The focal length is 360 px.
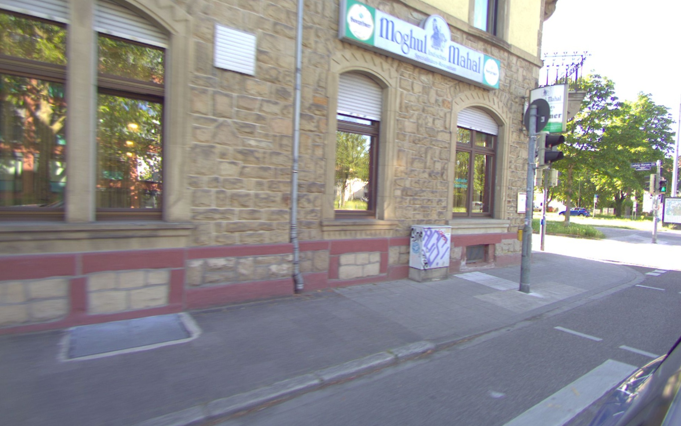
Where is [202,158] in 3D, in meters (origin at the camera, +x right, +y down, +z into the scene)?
(-1.76, -0.67, 4.62)

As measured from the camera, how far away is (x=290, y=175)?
539 centimetres

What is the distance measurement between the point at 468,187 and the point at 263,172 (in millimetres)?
5135

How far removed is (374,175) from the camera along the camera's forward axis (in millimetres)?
6799

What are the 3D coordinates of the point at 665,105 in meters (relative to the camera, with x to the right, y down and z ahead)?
(33.19, -10.54, 37.44)

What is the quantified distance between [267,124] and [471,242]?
5.23 m

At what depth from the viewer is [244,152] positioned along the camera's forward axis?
4940mm

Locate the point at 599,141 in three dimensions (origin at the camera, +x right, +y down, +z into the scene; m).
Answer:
(14.63, -3.90, 20.65)

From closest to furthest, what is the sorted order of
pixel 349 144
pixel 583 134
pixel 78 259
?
pixel 78 259 → pixel 349 144 → pixel 583 134

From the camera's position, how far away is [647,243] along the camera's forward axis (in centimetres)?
1616

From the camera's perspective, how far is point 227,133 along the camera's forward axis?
480 centimetres

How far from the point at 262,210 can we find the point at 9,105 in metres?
3.08

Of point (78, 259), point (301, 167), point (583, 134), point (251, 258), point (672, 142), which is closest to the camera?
point (78, 259)

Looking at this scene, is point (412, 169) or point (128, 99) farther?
point (412, 169)

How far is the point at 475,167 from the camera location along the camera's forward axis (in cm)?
882

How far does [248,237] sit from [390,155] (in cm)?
304

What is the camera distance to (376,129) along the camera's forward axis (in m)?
6.69

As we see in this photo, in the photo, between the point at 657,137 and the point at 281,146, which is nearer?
the point at 281,146

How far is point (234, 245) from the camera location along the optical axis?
4914 millimetres

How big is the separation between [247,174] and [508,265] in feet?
21.8

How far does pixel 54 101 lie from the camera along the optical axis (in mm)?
7963

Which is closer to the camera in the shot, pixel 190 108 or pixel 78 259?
pixel 78 259

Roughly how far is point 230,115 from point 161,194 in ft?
4.34
